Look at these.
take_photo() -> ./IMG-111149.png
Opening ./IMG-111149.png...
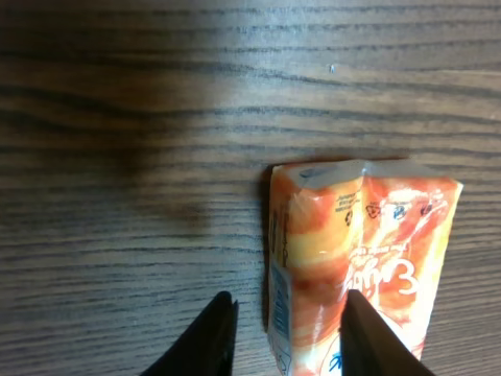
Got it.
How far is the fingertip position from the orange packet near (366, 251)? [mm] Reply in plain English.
Straight-line range from the fingertips to the orange packet near (366, 251): 29 mm.
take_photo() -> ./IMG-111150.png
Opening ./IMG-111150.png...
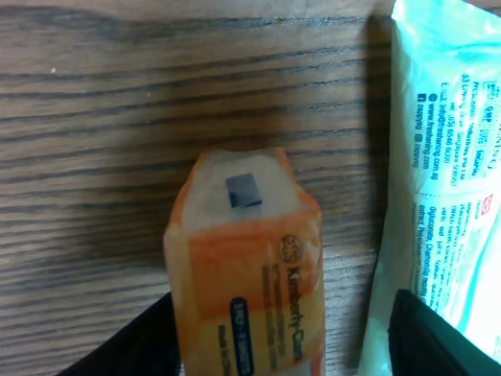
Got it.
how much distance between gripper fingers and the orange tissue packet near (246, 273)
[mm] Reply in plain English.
The separation between the fingertips and the orange tissue packet near (246, 273) measures 42 mm.
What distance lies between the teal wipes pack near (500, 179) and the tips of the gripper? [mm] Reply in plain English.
The distance from the fingertips to the teal wipes pack near (500, 179) is 67 mm.
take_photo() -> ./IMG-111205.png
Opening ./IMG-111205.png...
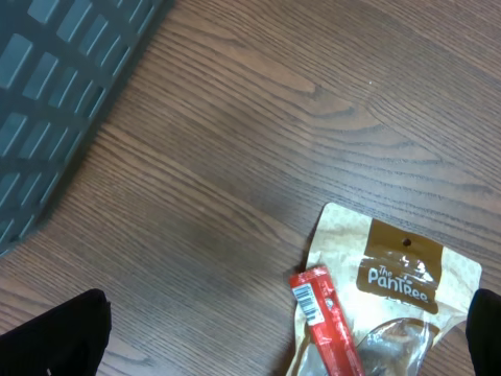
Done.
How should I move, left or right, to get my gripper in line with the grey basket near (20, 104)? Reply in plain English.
Relative to the gripper, the grey basket near (20, 104) is on the left.
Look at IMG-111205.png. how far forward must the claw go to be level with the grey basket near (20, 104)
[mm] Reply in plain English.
The along-axis distance from the fingertips to the grey basket near (20, 104) works out to 106 mm.
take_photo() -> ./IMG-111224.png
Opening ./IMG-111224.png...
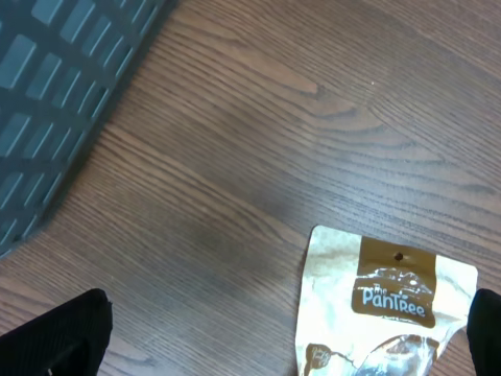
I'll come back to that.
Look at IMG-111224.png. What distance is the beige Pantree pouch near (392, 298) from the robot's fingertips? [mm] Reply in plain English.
The distance separating the beige Pantree pouch near (392, 298) from the fingertips is 215 mm.
